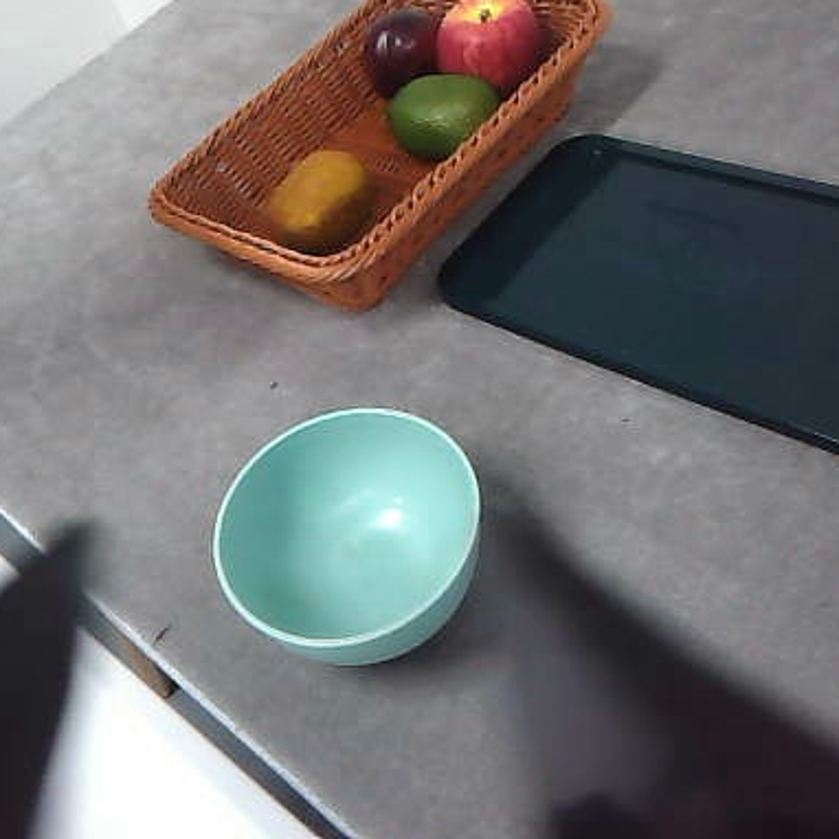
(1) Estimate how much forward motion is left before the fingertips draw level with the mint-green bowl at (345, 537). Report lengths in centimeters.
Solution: Approximately 29.7 centimeters
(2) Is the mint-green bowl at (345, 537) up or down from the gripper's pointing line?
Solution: Down
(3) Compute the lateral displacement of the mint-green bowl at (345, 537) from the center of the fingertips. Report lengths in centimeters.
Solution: Right by 2.7 centimeters
